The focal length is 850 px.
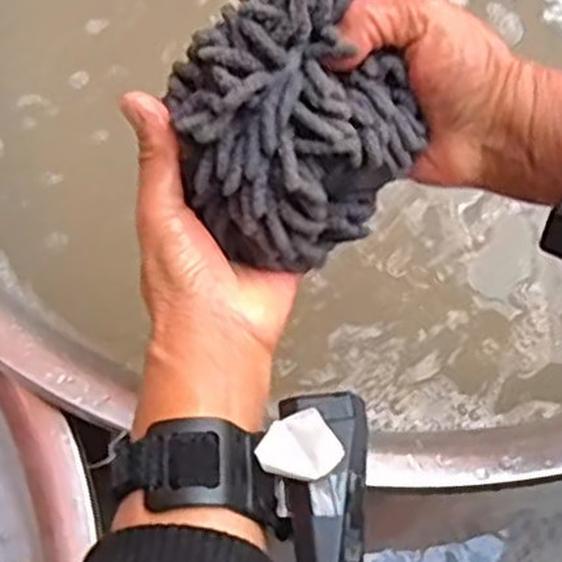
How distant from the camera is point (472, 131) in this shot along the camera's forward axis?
35.7 centimetres

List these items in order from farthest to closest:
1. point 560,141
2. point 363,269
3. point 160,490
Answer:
point 363,269 → point 560,141 → point 160,490

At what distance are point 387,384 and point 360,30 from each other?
7.69 inches

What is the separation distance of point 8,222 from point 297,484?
280 mm

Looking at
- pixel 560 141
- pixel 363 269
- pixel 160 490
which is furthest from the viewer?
pixel 363 269

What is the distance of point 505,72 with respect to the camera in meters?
0.35

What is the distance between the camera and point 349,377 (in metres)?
0.46

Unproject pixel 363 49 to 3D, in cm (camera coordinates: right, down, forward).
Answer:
(3.4, -9.2, 34.8)

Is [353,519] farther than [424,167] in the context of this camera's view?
No

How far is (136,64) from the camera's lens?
0.56 m

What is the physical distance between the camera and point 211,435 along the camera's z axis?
1.045ft

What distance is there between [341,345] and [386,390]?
0.04m

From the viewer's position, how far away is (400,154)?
1.178ft

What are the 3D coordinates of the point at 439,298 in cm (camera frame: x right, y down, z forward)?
(9.1, 1.1, 48.2)

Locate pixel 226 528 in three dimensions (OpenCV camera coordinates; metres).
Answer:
(-0.020, 0.092, 0.308)

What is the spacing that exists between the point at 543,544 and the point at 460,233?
0.24 metres

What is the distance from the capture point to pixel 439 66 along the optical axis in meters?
0.35

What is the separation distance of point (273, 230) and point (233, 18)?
8.5 centimetres

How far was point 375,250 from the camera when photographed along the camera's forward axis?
0.49 metres

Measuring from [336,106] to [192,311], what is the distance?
102 mm

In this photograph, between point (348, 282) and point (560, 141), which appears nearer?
point (560, 141)

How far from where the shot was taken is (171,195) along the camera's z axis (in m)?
0.37
